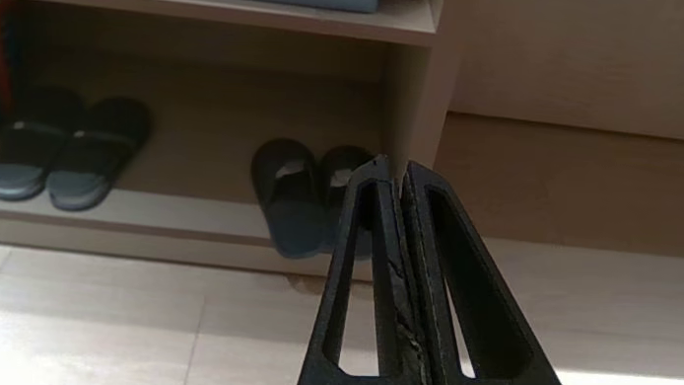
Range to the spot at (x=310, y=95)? 49 inches
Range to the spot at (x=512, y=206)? 47 inches
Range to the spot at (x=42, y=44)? 50 inches
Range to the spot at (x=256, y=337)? 36 inches
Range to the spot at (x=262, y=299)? 38 inches
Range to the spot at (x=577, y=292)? 41 inches
